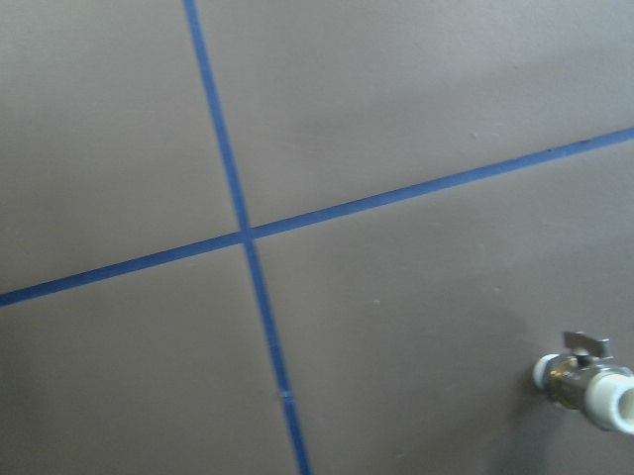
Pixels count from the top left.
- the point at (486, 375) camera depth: 37.6 centimeters.
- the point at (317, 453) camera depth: 36.8 centimeters.
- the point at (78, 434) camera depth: 36.5 centimeters.
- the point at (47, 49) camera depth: 39.1 centimeters.
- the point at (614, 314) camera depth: 38.2 centimeters.
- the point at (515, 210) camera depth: 38.8 centimeters.
